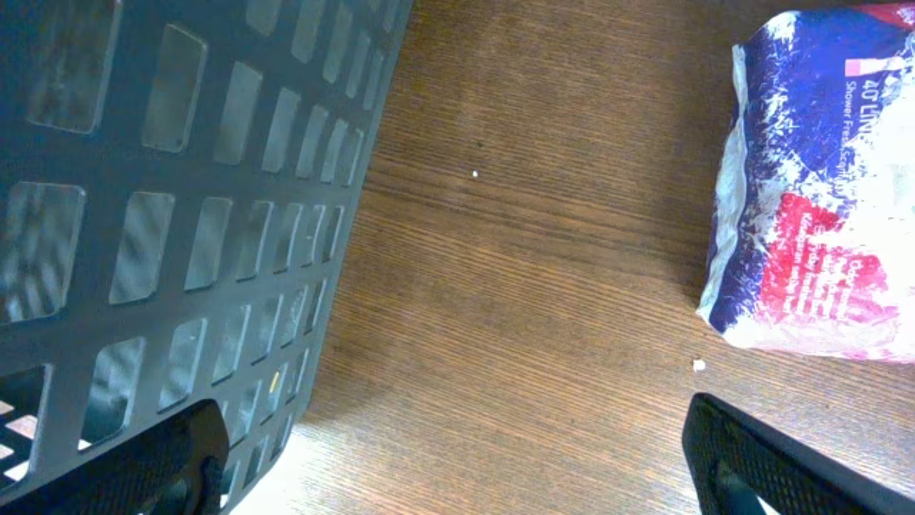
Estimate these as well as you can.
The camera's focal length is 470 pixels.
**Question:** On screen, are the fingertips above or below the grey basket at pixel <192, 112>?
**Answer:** Below

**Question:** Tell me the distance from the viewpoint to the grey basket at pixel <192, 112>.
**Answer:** 11.1 centimeters

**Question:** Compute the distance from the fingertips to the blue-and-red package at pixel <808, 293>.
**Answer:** 15.5 centimeters

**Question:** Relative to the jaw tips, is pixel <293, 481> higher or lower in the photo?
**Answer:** Lower

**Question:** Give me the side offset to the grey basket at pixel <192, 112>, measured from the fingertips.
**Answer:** Left: 6.4 centimeters

